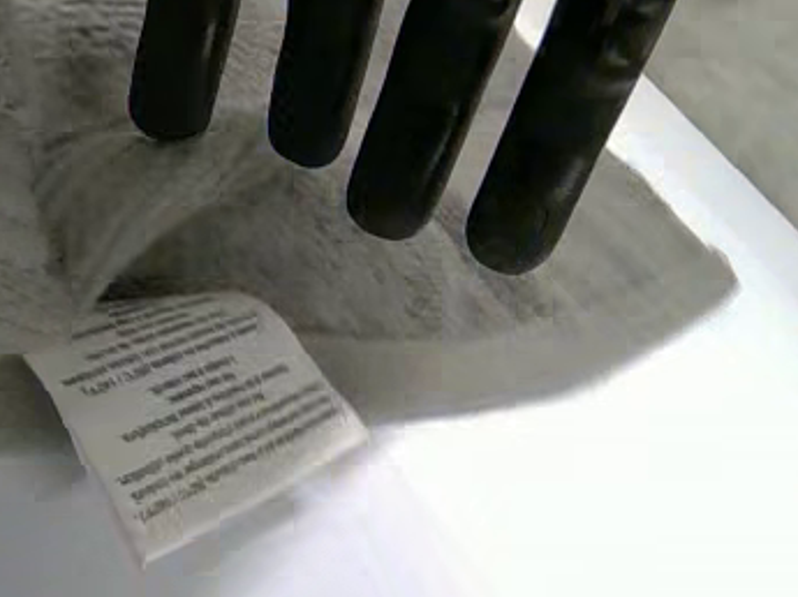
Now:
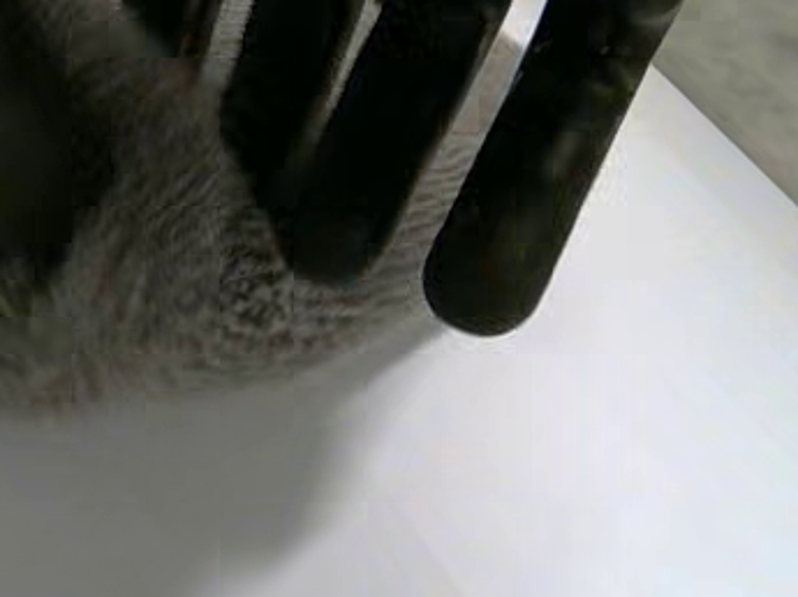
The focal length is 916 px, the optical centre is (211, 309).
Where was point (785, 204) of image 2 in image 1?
[700, 141]
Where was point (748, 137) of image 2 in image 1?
[668, 80]
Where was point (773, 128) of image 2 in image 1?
[691, 70]
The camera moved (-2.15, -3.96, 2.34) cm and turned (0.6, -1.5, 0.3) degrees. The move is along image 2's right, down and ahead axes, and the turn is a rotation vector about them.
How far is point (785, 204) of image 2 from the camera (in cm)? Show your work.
Same point in image 1: (700, 141)
Lens distortion: small
Without the rotation = (700, 141) rotated by (-0.6, 1.5, -0.3) degrees = (729, 146)
Disparity in y = 146 - 204 = -58 px
Pixels from centre = 146 - 309 = -163 px
Depth = (focal length * move down - pixels from centre * move ahead) / disparity = (916 * (-3.96) - (-163) * 2.34) / (-58) = (-3627.36 - (-381.42)) / (-58) = -3245.94 / (-58) = 56.0 cm
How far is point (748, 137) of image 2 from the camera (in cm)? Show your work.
Same point in image 1: (668, 80)
Lens distortion: small
Without the rotation = (668, 80) rotated by (-0.6, 1.5, -0.3) degrees = (696, 85)
Disparity in x = 696 - 748 = -52 px
Pixels from centre = 696 - 211 = 485 px
Depth = (focal length * move right - pixels from centre * move ahead) / disparity = (916 * (-2.15) - 485 * 2.34) / (-52) = (-1969.4 - 1134.9) / (-52) = -3104.3 / (-52) = 59.7 cm
